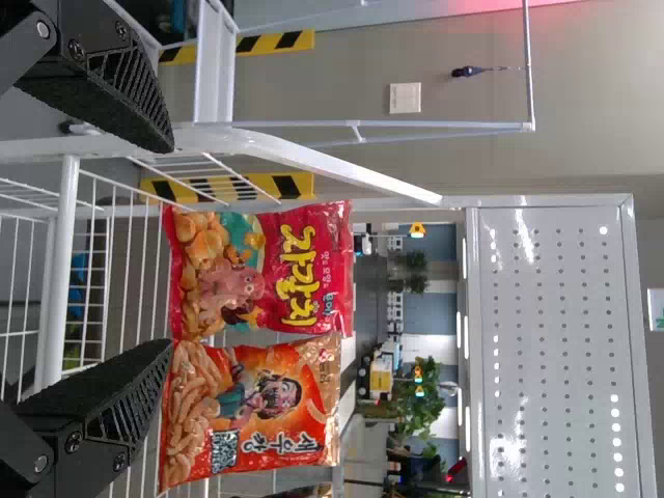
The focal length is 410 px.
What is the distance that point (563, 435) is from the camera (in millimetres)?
460

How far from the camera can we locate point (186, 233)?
0.458 metres

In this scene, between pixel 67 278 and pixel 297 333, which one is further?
pixel 297 333

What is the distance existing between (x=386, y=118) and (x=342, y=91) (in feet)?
0.709

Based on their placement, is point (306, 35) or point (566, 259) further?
point (306, 35)

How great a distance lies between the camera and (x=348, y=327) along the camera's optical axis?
529 millimetres

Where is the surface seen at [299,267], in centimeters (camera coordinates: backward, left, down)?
(-47.9, 3.7, 2.6)

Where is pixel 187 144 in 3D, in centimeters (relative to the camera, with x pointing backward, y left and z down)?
(-30.9, 11.0, -7.6)

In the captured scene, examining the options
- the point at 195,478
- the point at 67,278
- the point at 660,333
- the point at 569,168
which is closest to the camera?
the point at 67,278

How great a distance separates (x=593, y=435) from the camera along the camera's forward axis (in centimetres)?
45.5

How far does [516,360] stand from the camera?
476 millimetres

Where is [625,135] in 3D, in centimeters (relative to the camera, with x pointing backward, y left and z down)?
(-138.0, -100.5, -37.5)

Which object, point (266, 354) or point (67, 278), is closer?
point (67, 278)

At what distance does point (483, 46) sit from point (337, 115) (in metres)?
0.607

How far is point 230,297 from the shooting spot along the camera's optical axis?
46.9 centimetres

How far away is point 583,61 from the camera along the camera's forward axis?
1.443 m

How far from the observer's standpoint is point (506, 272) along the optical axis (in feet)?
1.606

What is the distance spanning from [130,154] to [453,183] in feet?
4.331

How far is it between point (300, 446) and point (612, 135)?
1.485 meters

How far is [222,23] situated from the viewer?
5.050 ft

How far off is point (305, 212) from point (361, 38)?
4.597 ft

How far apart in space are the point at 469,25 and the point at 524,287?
142.5cm

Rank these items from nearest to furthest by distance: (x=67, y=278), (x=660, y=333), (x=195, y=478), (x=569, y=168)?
(x=67, y=278) < (x=195, y=478) < (x=569, y=168) < (x=660, y=333)
